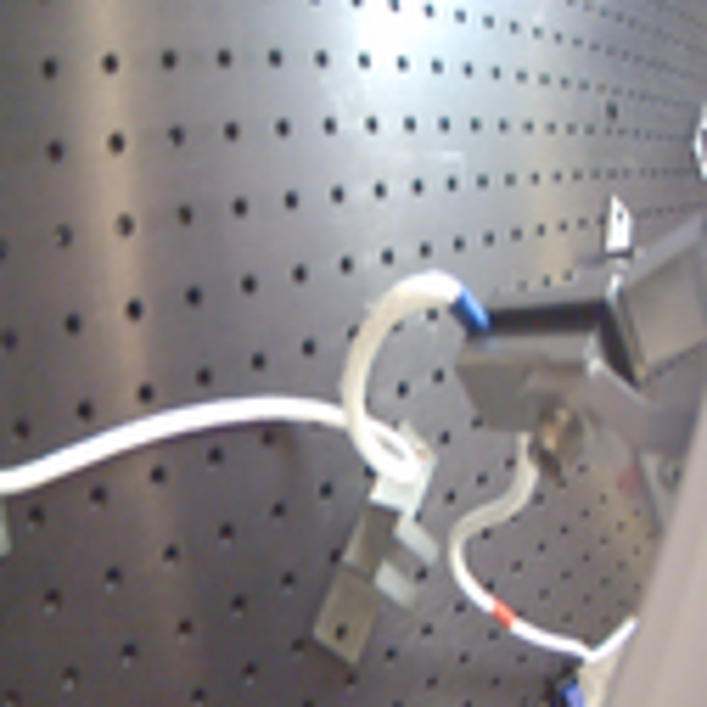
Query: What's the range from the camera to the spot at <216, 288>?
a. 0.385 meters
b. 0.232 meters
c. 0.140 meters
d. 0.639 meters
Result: b. 0.232 meters
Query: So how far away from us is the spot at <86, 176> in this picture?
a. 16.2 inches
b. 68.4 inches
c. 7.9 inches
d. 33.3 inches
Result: c. 7.9 inches
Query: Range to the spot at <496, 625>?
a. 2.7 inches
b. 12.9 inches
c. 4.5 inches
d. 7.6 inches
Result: b. 12.9 inches
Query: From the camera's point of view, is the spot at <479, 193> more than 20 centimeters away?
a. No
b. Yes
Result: b. Yes
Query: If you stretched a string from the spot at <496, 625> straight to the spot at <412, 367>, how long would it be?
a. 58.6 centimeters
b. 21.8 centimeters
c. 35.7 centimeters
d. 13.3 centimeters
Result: d. 13.3 centimeters
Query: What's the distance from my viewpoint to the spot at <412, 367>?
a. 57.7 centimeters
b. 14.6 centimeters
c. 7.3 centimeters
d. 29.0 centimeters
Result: d. 29.0 centimeters
